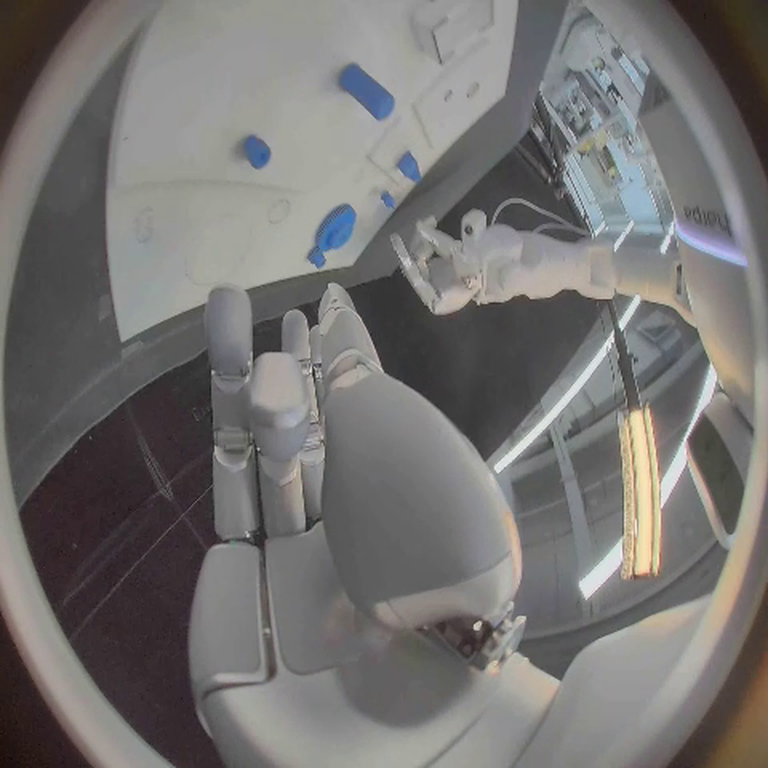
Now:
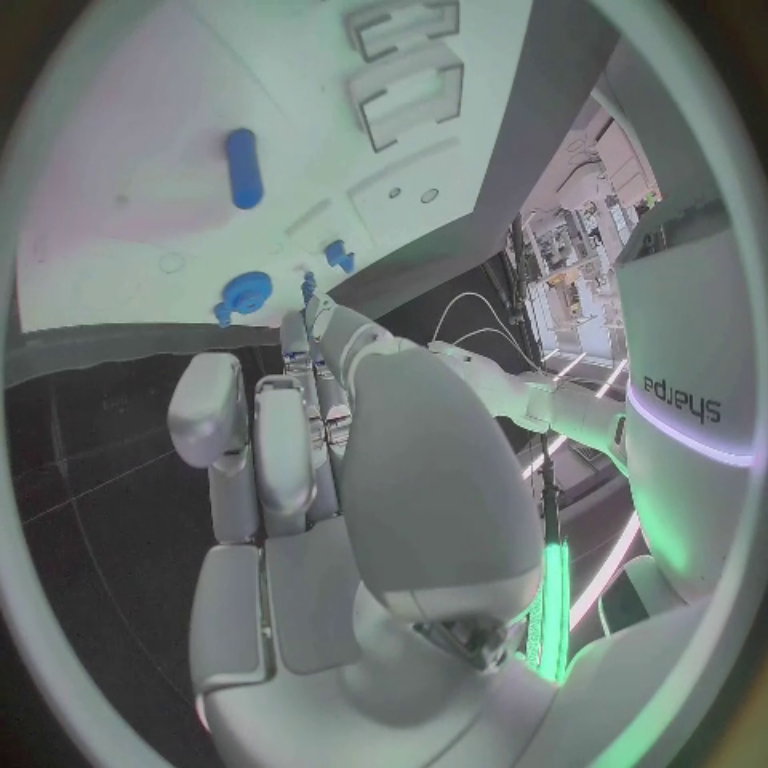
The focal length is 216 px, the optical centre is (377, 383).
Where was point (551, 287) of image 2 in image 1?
[582, 155]
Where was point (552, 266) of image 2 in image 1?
[578, 133]
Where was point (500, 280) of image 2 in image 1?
[535, 157]
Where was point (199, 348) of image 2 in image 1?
[294, 305]
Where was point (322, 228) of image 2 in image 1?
[395, 144]
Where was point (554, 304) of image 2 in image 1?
[590, 174]
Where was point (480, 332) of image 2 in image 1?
[531, 213]
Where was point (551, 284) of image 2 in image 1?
[582, 152]
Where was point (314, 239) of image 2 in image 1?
[389, 156]
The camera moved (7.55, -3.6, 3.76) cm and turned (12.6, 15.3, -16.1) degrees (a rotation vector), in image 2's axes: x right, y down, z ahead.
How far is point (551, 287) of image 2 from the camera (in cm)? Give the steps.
Match in image 1: (582, 155)
Lens distortion: too large to triangulate
Depth ≈ 267.1 cm
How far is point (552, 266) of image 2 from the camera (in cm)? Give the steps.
Match in image 1: (578, 133)
Lens distortion: too large to triangulate
Depth ≈ 243.5 cm
